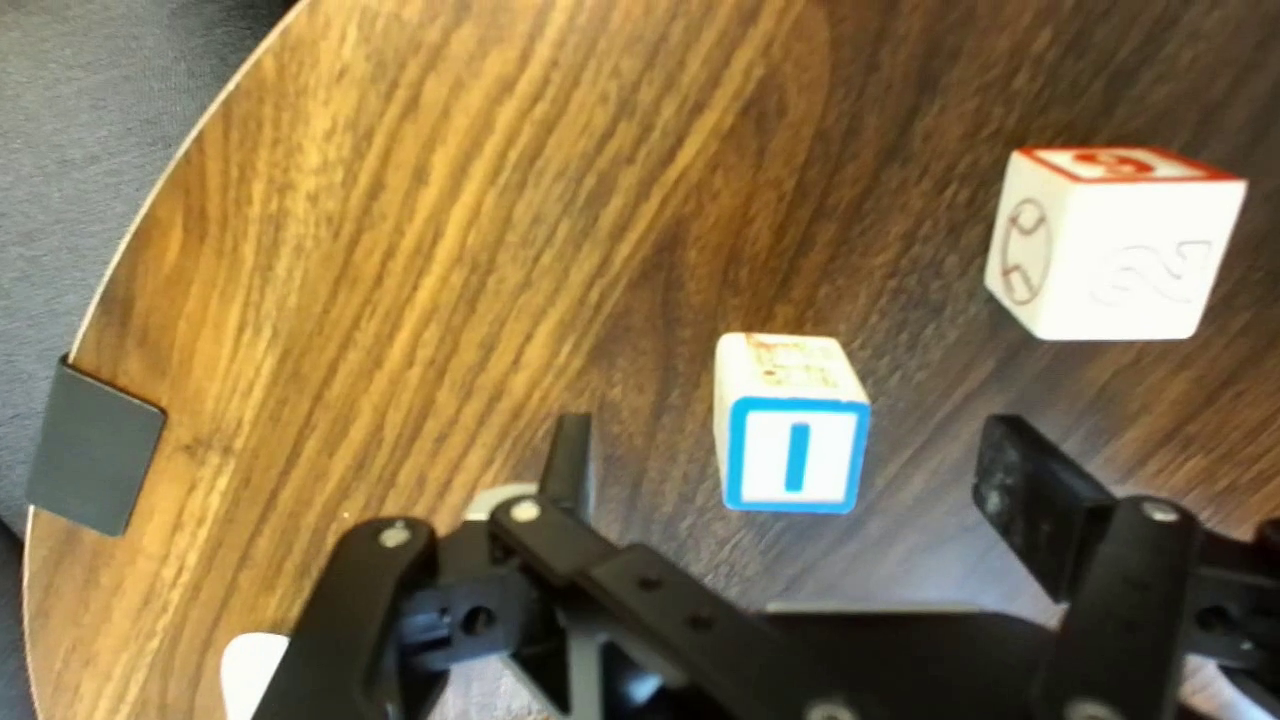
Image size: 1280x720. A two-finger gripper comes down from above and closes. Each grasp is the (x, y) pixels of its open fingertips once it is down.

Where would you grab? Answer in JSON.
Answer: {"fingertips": [[669, 397], [887, 399]]}

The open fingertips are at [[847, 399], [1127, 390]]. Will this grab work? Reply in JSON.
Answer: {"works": false, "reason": "misses"}

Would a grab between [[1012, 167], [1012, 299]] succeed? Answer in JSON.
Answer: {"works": false, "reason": "finger_hits_object"}

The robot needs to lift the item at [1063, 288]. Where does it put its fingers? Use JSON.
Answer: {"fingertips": [[1059, 370], [1153, 46]]}

